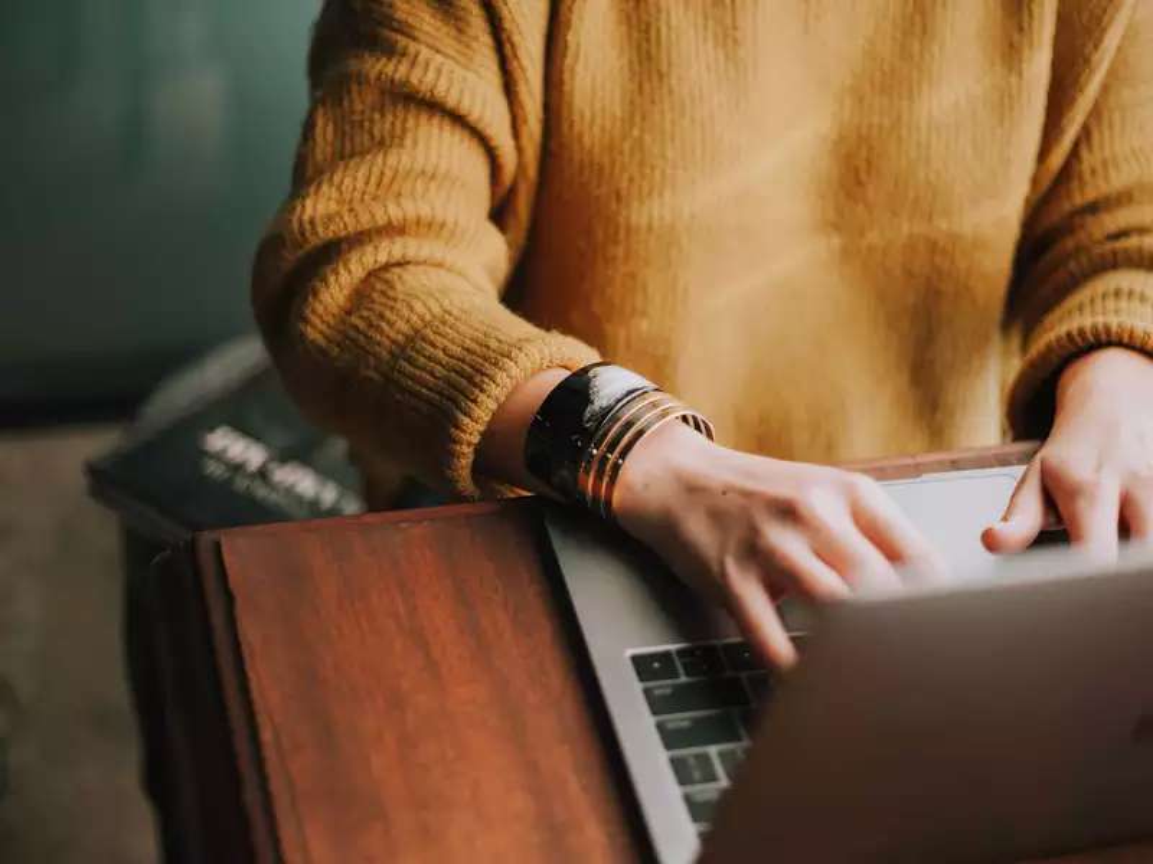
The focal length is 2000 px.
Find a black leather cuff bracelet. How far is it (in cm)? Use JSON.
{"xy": [575, 422], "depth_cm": 95.7}
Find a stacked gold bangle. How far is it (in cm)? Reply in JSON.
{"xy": [624, 442], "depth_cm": 94.9}
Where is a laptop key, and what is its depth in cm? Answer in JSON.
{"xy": [695, 696], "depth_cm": 86.3}
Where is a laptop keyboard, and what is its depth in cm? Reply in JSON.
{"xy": [704, 713], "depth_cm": 85.6}
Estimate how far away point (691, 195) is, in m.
1.14
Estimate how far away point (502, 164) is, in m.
1.11
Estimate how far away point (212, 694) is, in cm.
85.7
